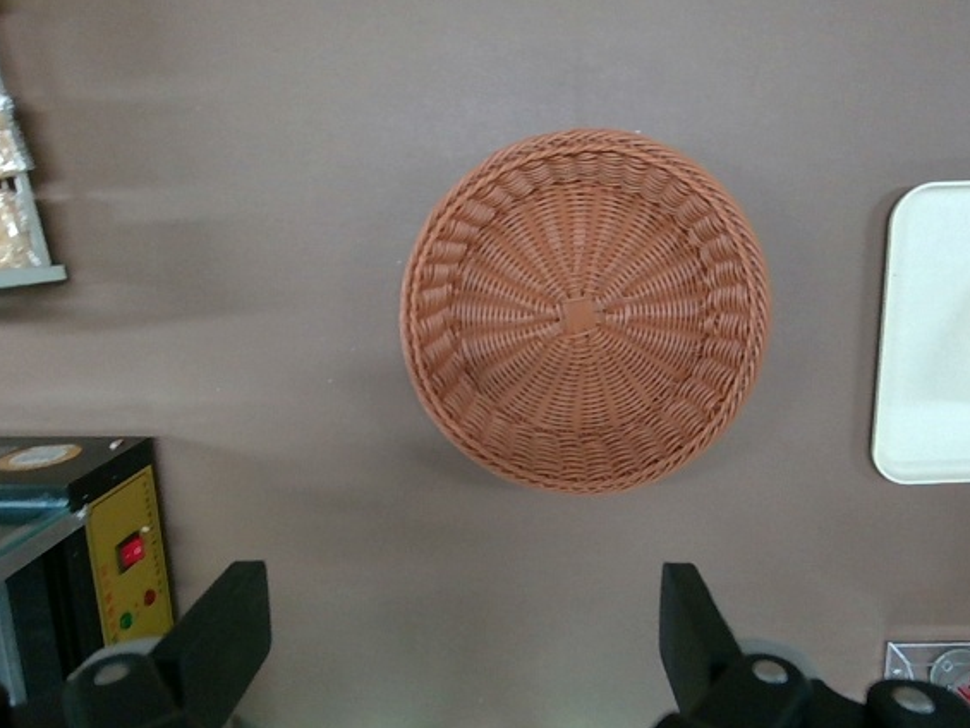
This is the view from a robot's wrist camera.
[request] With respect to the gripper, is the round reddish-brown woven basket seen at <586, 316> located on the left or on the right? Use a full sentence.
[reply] Relative to my fingers, the round reddish-brown woven basket seen at <586, 316> is on my right.
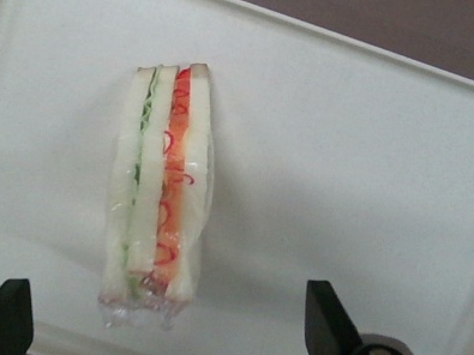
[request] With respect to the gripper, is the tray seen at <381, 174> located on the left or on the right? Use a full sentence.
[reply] Relative to my fingers, the tray seen at <381, 174> is on my right.
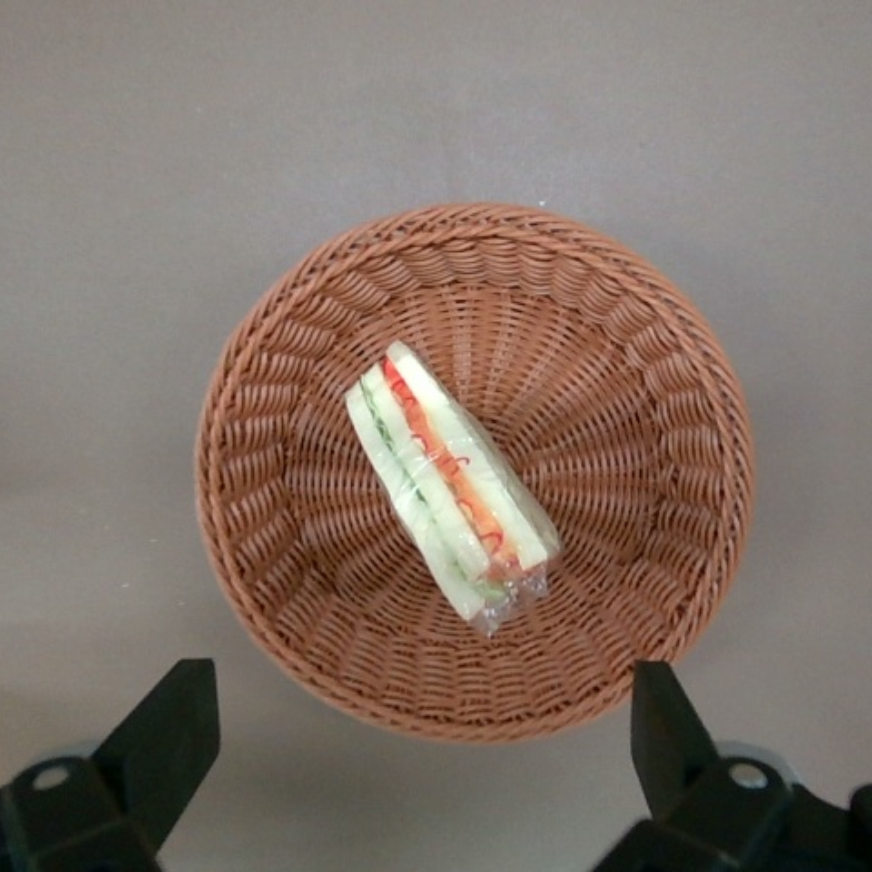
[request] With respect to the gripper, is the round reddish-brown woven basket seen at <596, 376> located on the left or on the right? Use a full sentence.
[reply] Relative to my fingers, the round reddish-brown woven basket seen at <596, 376> is on my right.
